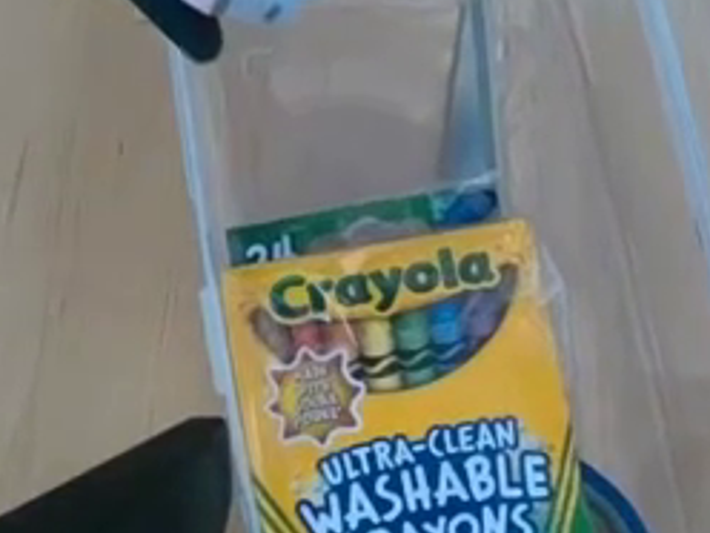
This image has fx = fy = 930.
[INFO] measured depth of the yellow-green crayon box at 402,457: 7.8 inches
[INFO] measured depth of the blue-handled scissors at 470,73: 10.7 inches
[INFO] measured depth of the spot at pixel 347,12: 10.7 inches
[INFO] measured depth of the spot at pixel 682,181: 10.6 inches
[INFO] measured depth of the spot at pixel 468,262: 8.4 inches
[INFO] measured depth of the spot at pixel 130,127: 10.1 inches
